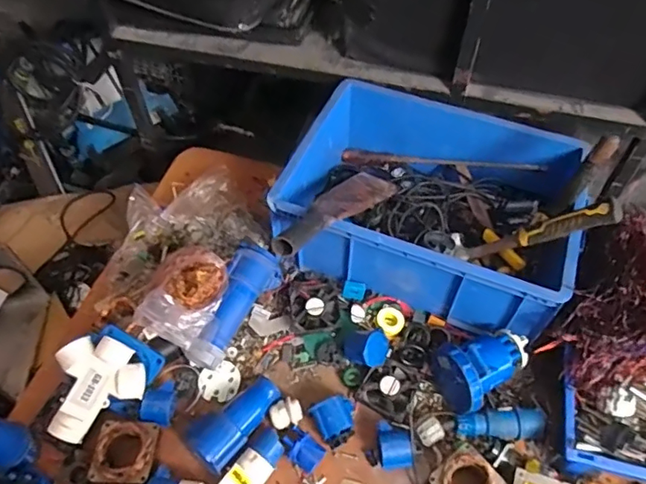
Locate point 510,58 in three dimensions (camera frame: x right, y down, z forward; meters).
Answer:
(0.344, -0.336, 0.944)

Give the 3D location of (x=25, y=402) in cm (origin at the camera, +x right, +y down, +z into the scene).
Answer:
(-46.2, 25.0, 83.8)

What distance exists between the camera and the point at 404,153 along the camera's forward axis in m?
1.118

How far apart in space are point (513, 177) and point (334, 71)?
41.6cm

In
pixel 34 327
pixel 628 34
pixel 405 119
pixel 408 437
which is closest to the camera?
pixel 408 437

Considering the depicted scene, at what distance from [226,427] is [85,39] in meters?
1.305

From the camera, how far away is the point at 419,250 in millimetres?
796

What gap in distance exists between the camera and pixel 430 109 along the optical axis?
105.6 centimetres

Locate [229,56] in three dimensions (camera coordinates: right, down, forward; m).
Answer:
(-0.193, -0.386, 1.102)

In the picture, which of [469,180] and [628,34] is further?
[469,180]

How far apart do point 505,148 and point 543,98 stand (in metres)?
0.117

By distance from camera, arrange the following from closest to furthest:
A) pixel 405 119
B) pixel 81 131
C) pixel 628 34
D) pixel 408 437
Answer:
pixel 408 437 < pixel 628 34 < pixel 405 119 < pixel 81 131

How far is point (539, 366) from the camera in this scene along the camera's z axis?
2.833ft

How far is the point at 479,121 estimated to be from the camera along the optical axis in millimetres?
1022

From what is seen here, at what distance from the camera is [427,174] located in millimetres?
1060

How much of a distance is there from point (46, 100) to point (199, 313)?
3.794ft

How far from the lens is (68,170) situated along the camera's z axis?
175.6 cm

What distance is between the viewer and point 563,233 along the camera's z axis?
31.04 inches

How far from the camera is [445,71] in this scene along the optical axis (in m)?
1.008

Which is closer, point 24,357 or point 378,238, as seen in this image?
point 378,238

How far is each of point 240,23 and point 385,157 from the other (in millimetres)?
390

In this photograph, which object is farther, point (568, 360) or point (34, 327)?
point (34, 327)

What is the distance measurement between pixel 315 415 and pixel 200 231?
0.425 meters
